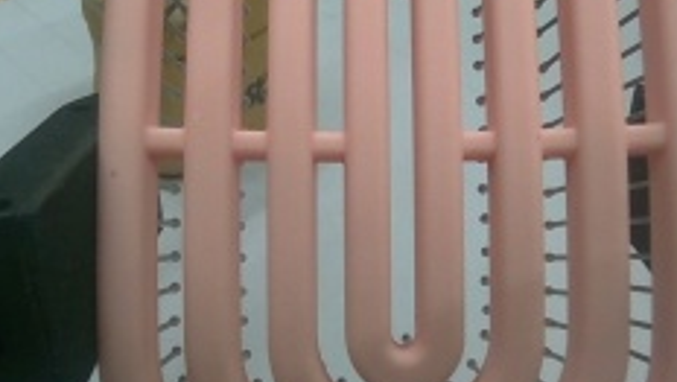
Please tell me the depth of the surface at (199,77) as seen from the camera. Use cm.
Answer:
7.3 cm
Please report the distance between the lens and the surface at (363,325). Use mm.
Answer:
74 mm
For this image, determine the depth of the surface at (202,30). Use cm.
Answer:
7.4 cm
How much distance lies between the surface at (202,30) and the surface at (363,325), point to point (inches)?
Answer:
1.5 in
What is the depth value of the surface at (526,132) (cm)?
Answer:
7.3 cm
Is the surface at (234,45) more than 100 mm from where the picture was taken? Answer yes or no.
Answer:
no
